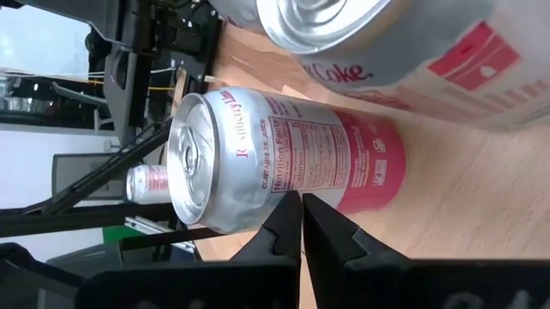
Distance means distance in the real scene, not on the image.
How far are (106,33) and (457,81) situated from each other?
0.485 meters

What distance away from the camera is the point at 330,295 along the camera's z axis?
6.8cm

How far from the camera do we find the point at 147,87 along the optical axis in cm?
86.7

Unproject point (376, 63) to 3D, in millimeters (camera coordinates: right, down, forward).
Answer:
(21, -20, 60)

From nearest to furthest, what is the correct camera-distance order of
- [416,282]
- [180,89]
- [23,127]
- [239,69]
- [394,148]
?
[416,282]
[394,148]
[239,69]
[180,89]
[23,127]

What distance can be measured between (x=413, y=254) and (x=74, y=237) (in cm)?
324.0

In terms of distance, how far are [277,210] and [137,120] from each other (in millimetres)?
935

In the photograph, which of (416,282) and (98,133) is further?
(98,133)

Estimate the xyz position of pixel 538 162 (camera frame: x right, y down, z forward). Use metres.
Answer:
(0.113, 0.004, 0.120)

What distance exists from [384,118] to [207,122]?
0.113 m

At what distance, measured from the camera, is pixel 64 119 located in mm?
2878

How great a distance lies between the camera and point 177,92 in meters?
0.654

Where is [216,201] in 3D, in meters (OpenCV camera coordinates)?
(-0.027, 0.019, 0.115)

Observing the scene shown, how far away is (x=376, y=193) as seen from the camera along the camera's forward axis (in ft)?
0.522

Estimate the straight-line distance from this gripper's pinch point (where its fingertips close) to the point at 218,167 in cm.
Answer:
3.7

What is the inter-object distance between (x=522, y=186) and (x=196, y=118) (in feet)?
0.492

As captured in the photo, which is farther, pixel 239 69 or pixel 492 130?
pixel 239 69

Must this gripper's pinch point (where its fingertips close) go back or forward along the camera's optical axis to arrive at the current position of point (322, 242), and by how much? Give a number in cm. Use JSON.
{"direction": "back", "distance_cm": 3.6}

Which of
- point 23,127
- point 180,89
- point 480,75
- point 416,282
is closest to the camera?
point 416,282

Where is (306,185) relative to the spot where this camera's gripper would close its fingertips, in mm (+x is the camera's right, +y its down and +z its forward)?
(1, -4, 18)

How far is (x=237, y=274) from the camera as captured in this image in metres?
0.034

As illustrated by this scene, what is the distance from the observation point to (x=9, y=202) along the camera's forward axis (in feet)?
8.126

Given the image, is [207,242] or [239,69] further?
[207,242]

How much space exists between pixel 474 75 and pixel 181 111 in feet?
0.384

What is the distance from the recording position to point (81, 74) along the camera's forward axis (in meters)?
2.604

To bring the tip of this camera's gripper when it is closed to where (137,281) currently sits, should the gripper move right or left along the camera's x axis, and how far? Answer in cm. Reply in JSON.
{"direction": "left", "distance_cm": 2.8}

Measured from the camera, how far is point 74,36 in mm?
2460
